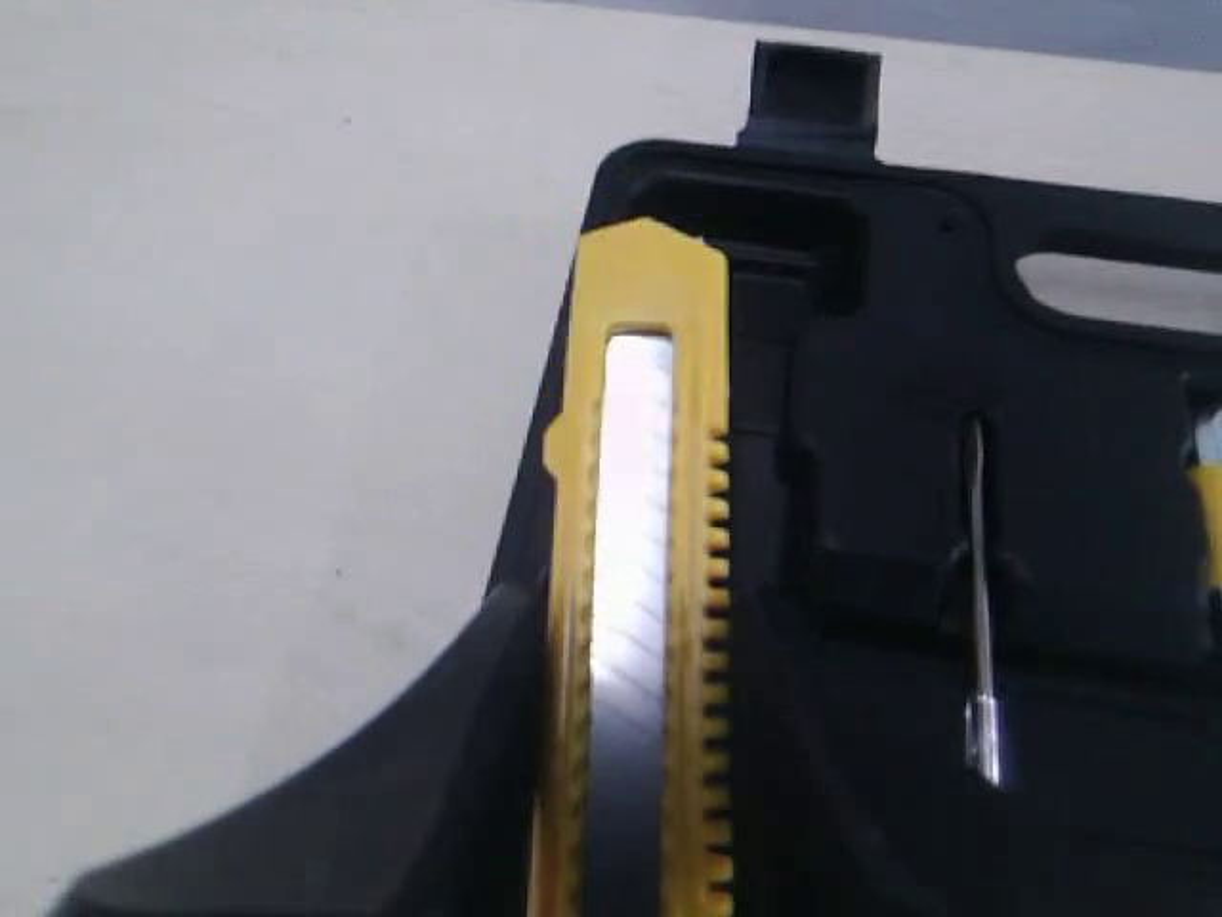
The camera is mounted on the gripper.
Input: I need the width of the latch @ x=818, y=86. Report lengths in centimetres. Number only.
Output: 3.1
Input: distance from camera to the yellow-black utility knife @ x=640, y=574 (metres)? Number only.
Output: 0.114
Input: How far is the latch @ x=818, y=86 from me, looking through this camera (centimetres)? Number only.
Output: 23.0
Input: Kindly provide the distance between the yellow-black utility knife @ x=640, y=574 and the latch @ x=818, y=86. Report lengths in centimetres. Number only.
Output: 16.0
